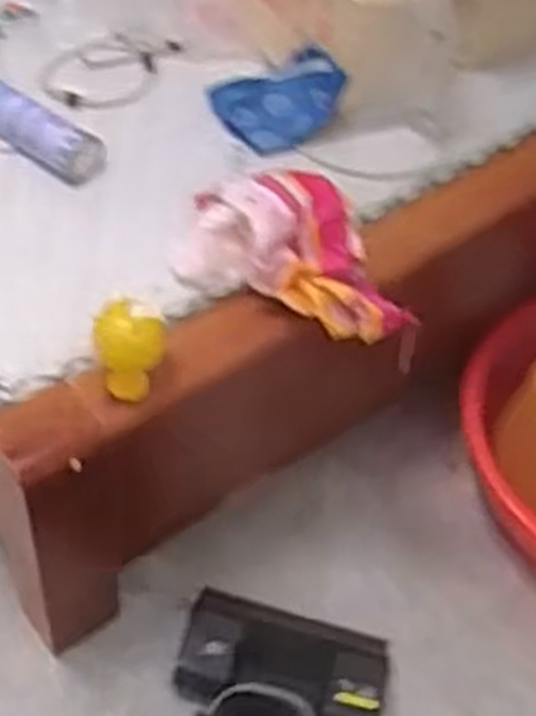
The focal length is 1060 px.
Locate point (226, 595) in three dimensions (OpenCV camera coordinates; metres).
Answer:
(-0.063, 0.341, 1.535)

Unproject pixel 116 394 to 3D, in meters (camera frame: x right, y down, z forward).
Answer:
(-0.174, 0.042, 1.201)

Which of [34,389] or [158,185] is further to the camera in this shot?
[158,185]

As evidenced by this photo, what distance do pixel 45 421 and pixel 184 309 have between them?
0.24 m

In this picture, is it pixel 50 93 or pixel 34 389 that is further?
pixel 50 93

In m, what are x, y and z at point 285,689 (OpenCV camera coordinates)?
(0.020, 0.432, 1.404)

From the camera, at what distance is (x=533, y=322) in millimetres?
1631

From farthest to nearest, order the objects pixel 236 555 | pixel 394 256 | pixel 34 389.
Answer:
pixel 236 555, pixel 394 256, pixel 34 389

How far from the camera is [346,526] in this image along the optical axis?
1668 mm

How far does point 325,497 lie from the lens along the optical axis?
1.70 metres

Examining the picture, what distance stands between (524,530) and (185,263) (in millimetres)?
682

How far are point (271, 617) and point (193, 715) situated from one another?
177 mm

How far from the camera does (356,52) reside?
1398mm

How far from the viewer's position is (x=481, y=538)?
1.66 m

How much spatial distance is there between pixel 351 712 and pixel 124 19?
1.03m

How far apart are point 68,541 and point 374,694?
0.46 meters

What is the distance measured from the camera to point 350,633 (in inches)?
59.96

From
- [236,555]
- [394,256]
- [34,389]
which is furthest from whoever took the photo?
[236,555]

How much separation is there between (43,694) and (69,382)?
0.52m

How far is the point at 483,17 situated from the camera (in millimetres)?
1429

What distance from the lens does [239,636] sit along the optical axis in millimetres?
1468

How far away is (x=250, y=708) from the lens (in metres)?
1.36
